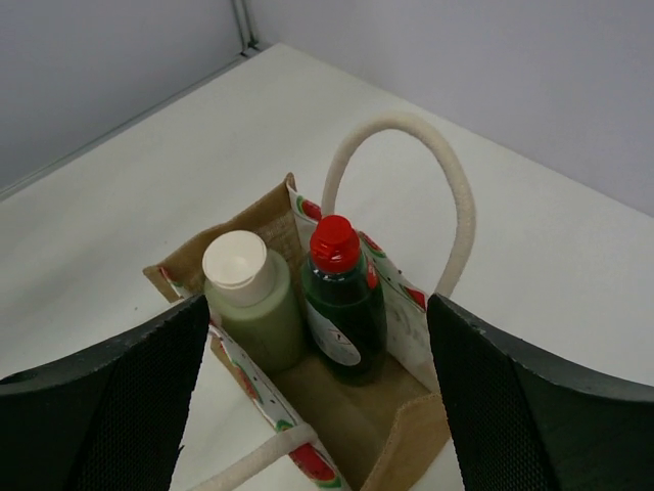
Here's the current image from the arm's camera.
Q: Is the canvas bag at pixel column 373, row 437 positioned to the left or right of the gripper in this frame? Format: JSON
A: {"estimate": "right"}
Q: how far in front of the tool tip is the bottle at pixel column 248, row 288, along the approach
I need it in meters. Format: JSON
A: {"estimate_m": 0.079}
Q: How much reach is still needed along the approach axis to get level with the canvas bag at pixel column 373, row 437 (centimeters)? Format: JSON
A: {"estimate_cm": 1.8}
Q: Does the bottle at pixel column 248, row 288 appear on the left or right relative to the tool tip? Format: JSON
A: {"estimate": "left"}
